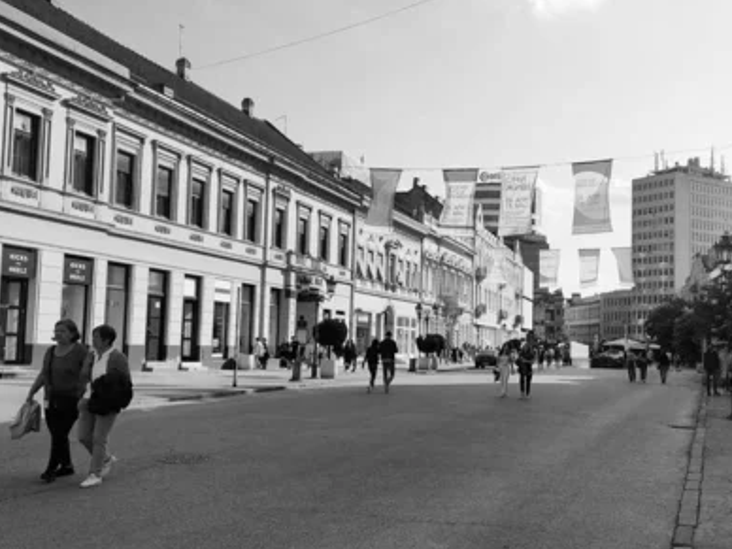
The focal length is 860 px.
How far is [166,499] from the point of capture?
8.24 metres

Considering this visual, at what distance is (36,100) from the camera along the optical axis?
2731 cm

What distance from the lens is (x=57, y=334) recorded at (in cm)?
927

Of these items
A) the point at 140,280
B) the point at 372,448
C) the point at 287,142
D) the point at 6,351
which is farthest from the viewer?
the point at 287,142

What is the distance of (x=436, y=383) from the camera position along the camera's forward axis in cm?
3157

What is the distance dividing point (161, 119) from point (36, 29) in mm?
7279

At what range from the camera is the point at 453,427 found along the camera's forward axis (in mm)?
15220

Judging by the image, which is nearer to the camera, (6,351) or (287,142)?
(6,351)

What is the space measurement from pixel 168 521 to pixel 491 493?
3323mm

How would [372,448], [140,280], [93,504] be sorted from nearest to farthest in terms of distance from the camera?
[93,504] → [372,448] → [140,280]

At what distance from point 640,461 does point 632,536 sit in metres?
4.96

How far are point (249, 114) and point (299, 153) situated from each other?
3.58m

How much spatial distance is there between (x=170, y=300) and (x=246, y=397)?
12.5m

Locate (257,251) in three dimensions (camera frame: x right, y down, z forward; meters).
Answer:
(-5.15, -1.08, 41.25)

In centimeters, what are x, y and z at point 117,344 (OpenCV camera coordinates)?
(-884, 250, 3124)

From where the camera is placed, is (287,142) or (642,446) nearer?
(642,446)

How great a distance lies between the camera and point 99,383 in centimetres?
896

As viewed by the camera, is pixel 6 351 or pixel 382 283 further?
pixel 382 283

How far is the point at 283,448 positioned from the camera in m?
12.1

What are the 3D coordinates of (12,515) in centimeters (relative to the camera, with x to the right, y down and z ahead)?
(-299, 205, 745)

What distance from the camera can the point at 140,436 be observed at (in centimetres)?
1325

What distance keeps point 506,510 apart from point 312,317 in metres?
38.8

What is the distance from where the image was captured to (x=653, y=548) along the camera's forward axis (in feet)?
21.6
